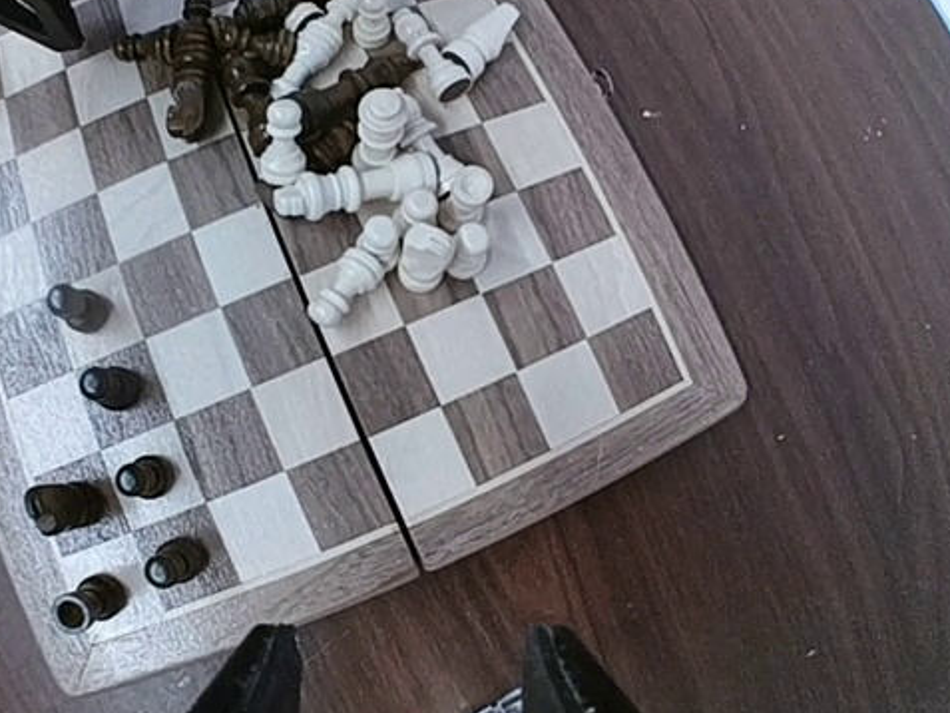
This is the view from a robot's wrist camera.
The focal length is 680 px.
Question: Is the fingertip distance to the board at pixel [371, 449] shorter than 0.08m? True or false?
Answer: False

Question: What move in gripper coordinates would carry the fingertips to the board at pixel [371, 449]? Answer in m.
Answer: Left: 0.012m; down: 0.051m; forward: 0.126m

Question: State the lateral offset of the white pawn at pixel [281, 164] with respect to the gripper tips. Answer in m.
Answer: Left: 0.041m

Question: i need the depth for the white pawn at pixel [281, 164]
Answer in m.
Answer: 0.219m

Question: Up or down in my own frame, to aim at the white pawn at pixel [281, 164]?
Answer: Up

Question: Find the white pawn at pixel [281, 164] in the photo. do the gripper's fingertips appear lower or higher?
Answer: Lower

